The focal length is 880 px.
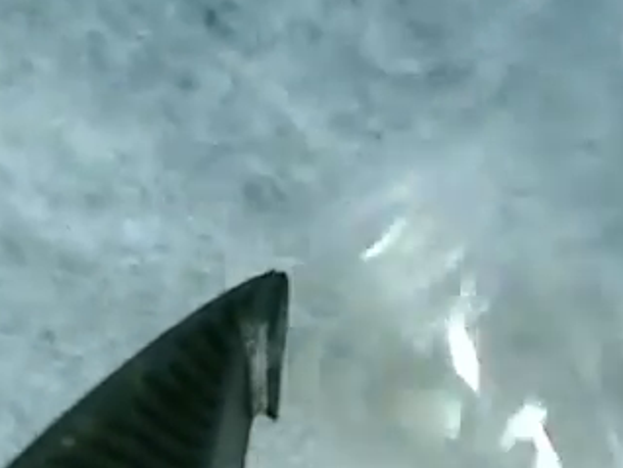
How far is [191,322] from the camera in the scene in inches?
4.50

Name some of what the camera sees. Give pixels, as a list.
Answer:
- clear bottle (477,451)

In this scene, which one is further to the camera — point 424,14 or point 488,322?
point 488,322

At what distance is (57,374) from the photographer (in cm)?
16.1

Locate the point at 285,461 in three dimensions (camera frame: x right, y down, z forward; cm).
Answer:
(-0.4, 4.0, 16.2)

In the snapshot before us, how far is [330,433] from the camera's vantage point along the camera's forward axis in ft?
0.513

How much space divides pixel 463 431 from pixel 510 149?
5.4cm

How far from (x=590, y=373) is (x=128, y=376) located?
0.073 m

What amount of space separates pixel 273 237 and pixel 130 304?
0.029 meters

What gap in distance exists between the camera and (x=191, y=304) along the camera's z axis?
0.146 m

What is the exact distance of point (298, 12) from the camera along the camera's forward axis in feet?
0.372

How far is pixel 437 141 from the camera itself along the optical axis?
4.74 inches

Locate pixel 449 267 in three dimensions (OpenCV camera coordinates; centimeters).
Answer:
(2.1, 0.5, 13.2)

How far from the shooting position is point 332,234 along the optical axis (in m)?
0.132

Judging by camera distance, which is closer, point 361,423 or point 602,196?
point 602,196

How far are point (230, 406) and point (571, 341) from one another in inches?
2.27

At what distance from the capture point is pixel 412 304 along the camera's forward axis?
13.7 cm
